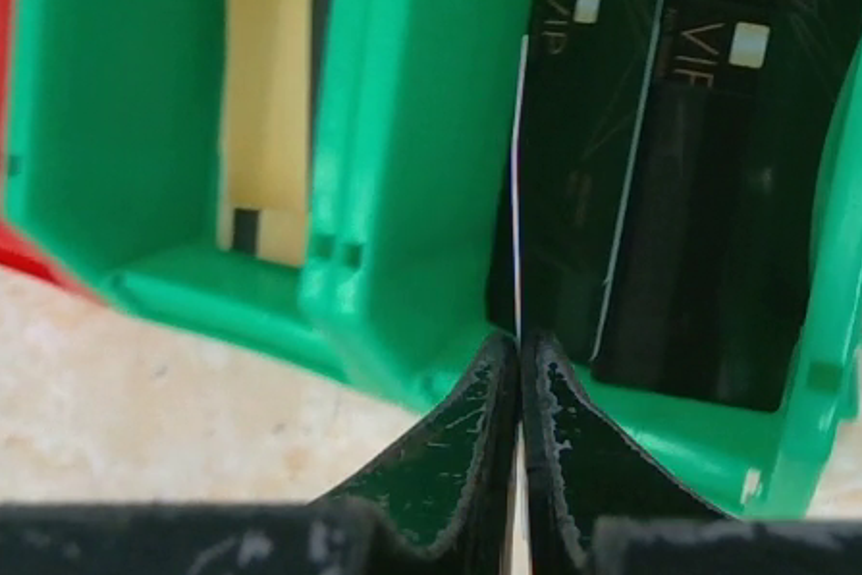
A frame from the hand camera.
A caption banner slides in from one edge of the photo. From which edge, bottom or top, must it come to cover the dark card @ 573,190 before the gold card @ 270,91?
bottom

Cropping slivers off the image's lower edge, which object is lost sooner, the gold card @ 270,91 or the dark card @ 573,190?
the dark card

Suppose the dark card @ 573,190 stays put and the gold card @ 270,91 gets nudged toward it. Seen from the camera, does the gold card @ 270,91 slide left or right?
right

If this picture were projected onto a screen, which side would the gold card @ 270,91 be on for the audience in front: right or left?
left

